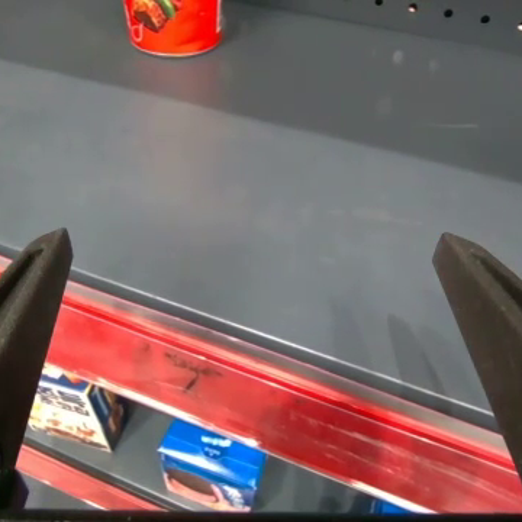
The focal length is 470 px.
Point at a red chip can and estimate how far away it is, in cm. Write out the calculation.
Pixel: (174, 26)
Edges: (128, 28), (221, 28)
Span in pixels = 221 − 128 = 93 px
Real span ≈ 5.9 cm
Distance = focal length × real span ÷ span in pixels = 470 × 5.9 ÷ 93 = 29.8 cm
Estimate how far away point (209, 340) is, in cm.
17.1
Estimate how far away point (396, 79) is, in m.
0.272
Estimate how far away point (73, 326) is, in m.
0.188
